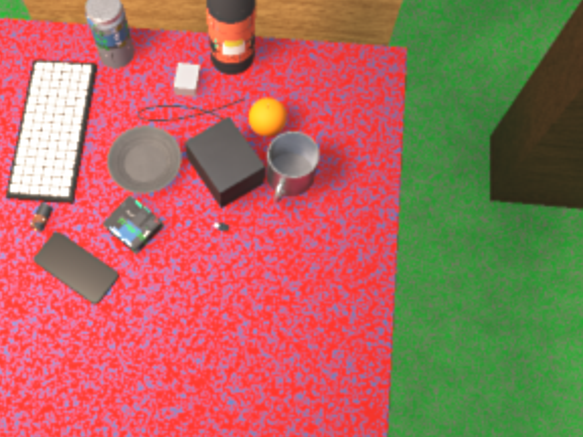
For this image, determine the depth of the spot at pixel <270, 122>. No need to be exact.
Answer: 1.3m
Estimate the distance that separates the box near <225, 162> and the plate near <144, 158>. No need to be exact.
Answer: 0.2m
Check whether the distance from the camera to the box near <225, 162> exceeds 0.6m. Yes or no?
Answer: yes
Determine the distance from the jar near <110, 29> to the phone near <75, 268>. No need to be exact.
Answer: 0.4m
Distance of the phone near <75, 268> from camera < 2.1m? Yes or no?
Answer: yes
Please tell me the depth of the plate near <144, 158> as seen from the camera. No need to be exact.
Answer: 1.3m
What's the z-distance of the jar near <110, 29> from the camera? No need to be exact.
Answer: 1.3m
